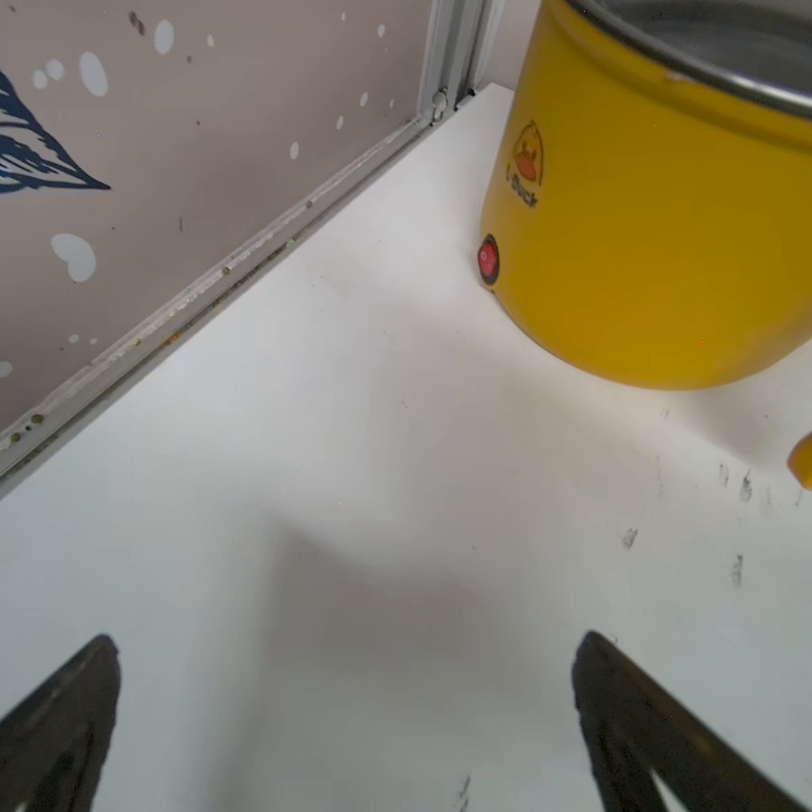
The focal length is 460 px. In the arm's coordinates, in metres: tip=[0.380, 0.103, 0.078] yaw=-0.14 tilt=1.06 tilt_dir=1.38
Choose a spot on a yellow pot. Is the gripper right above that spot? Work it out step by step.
Yellow pot: at (683, 210)
Going straight down, the gripper lands at: (329, 680)
Gap right in the picture ≈ 0.103 m
Gap up in the picture ≈ 0.110 m
Picture right, in the arm's axes = (cos(yaw), sin(yaw)) = (cos(-0.14), sin(-0.14)) = (0.990, -0.140)
Picture up, in the arm's axes = (-sin(yaw), cos(yaw)) = (0.140, 0.990)
Move = gap right × picture right + gap up × picture up = 0.103 × (0.990, -0.140) + 0.110 × (0.140, 0.990) = (0.117, 0.094) m
New position = tip + move = (0.380, 0.103) + (0.117, 0.094) = (0.497, 0.197) m
Distance to move = √(0.117² + 0.094²) = 0.150 m
Lined up (within 0.02 m)? 0.150 ≥ 0.02, so no
